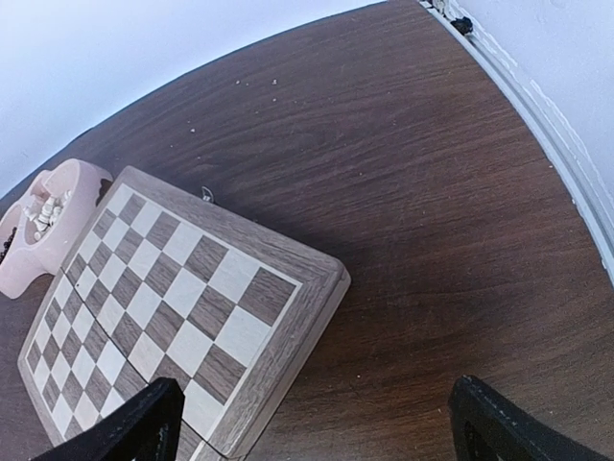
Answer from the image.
Depth estimate for the spot at pixel (396,99), please. Measure in centimeters.
28.3 centimetres
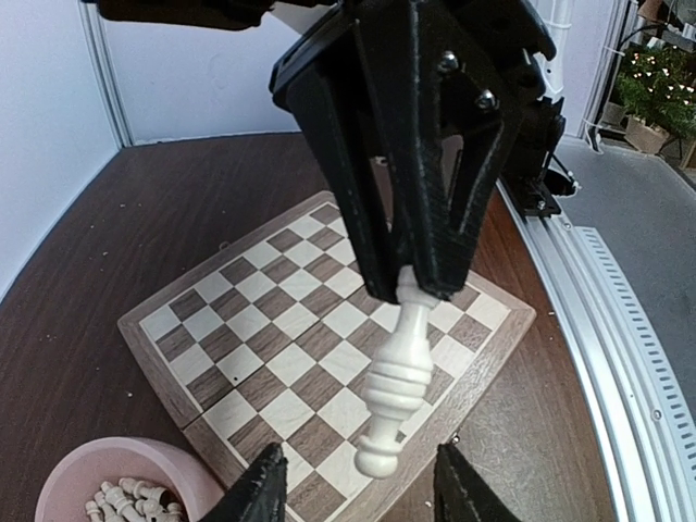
Depth estimate for the spot at pixel (621,353), please. Measure in centimeters.
30.1 centimetres
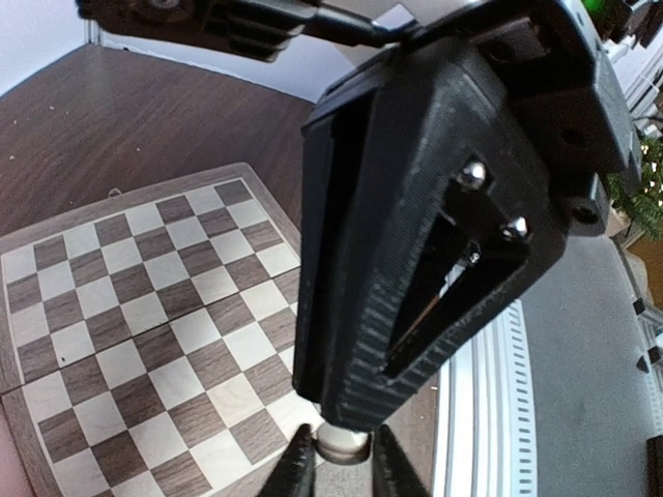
Depth estimate for the spot at pixel (155,375), please. Measure in centimeters.
20.7 centimetres
